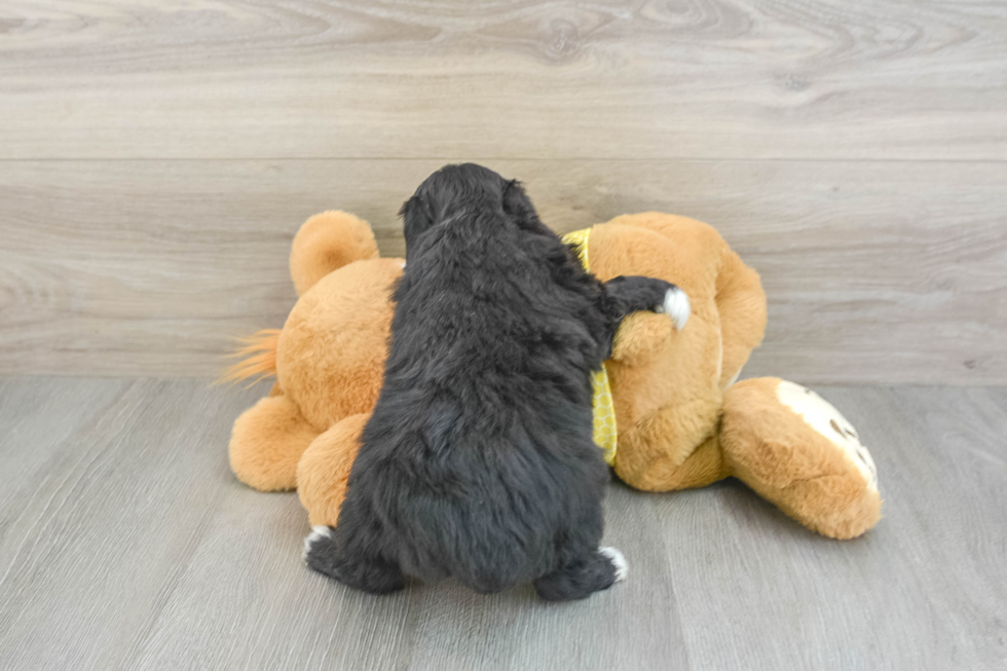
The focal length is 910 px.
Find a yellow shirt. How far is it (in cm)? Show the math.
Location: (598, 376)
Edges: (577, 230), (610, 464)
Size in the image = √((610 - 577)² + (464 - 230)²) = 236 px
True size ≈ 17.1 cm
Distance = focal length · true size / size in the image = 910 · 17.1 / 236 = 65.9 cm
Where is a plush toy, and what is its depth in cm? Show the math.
Location: (639, 371)
Edges: (244, 350), (855, 433)
Size in the image = √((855 - 244)² + (433 - 350)²) = 617 px
True size ≈ 46.5 cm
Distance = focal length · true size / size in the image = 910 · 46.5 / 617 = 68.6 cm
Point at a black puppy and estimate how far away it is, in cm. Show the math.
Location: (487, 404)
Edges: (459, 580), (518, 185)
Size in the image = √((518 - 459)² + (580 - 185)²) = 399 px
True size ≈ 24.8 cm
Distance = focal length · true size / size in the image = 910 · 24.8 / 399 = 56.6 cm
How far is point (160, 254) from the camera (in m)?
0.821
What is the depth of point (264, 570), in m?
0.649
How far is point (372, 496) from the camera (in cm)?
56.3
